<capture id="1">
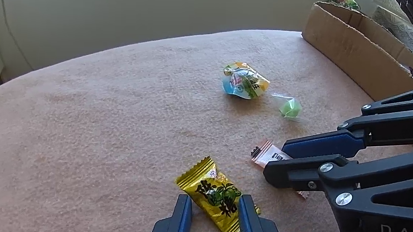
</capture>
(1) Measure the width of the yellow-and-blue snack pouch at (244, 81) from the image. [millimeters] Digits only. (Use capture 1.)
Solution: 41
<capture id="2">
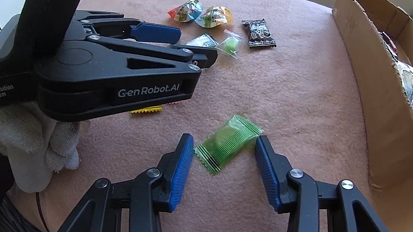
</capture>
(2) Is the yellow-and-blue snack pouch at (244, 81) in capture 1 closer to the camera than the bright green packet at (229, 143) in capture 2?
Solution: No.
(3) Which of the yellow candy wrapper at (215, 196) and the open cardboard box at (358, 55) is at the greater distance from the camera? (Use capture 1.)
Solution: open cardboard box
